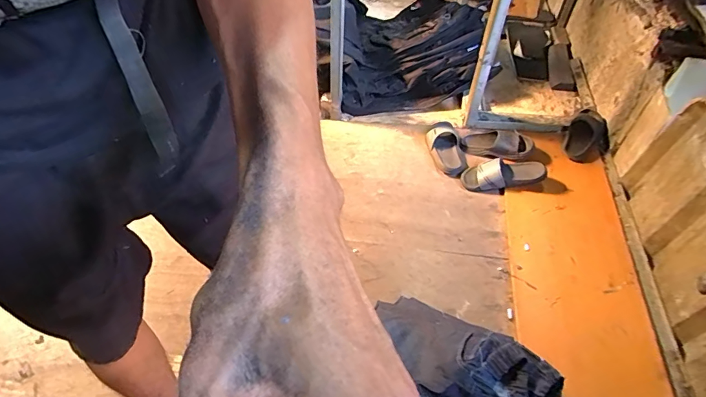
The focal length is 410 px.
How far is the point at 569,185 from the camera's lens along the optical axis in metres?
1.578

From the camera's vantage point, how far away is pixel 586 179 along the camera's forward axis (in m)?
1.596

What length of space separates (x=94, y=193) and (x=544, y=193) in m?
1.447

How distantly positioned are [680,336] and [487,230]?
0.595 m

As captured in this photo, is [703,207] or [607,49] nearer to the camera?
[703,207]

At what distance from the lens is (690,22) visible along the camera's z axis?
1443mm

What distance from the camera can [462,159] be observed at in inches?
65.88

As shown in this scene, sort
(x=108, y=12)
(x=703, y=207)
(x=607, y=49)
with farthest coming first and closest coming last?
(x=607, y=49) > (x=703, y=207) > (x=108, y=12)

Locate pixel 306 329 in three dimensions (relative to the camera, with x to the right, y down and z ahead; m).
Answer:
(-0.016, 0.044, 0.139)

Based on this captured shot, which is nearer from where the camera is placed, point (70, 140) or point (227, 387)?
point (227, 387)

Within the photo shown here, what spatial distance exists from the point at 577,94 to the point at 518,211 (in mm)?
900

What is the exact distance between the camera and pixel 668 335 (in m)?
1.184

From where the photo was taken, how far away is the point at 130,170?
465 millimetres

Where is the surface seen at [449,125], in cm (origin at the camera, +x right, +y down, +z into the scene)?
(42.1, -32.1, 181.4)

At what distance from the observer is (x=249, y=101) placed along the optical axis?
0.652 ft

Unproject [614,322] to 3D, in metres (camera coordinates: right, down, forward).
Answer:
(0.759, 0.361, 1.217)

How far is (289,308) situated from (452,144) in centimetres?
160.7

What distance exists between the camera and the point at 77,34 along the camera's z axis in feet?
1.045

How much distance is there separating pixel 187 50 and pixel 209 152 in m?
0.123

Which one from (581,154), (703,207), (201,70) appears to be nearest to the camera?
(201,70)

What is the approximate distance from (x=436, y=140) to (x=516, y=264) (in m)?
0.599

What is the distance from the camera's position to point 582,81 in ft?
6.687

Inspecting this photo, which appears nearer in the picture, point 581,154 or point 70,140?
point 70,140
